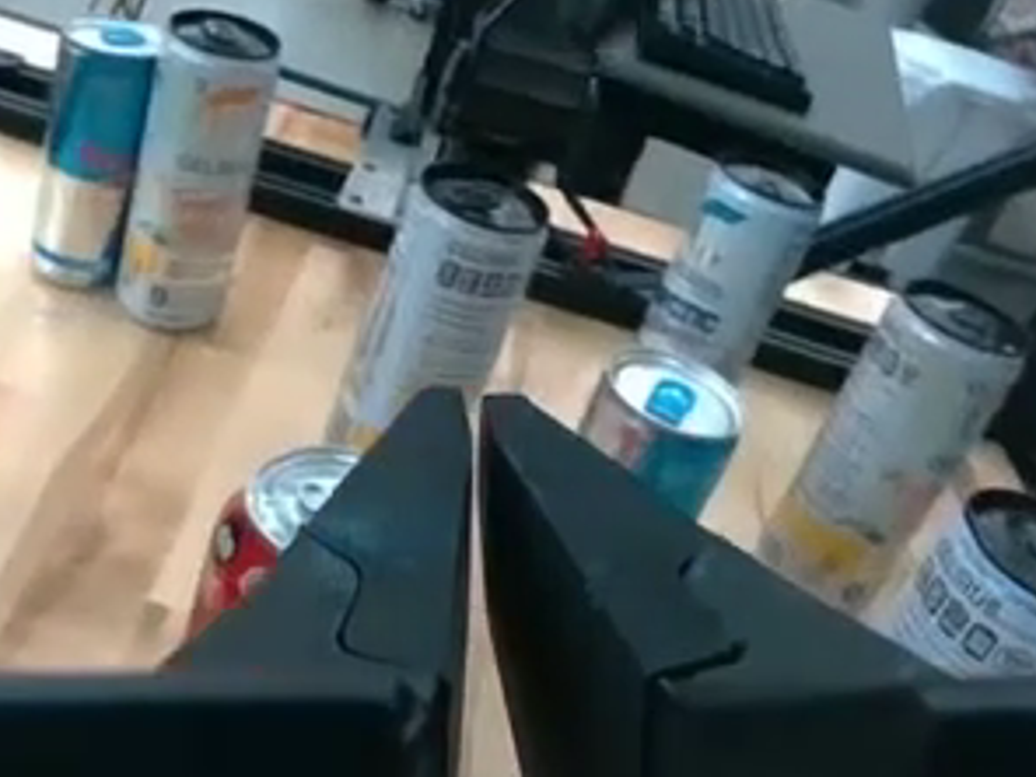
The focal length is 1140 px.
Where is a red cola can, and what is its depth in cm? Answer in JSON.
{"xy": [295, 477], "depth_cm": 32.6}
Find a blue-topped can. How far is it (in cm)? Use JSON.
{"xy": [659, 421], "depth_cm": 38.7}
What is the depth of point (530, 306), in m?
0.713
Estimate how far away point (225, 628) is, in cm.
6.3
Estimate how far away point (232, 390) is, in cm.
55.6
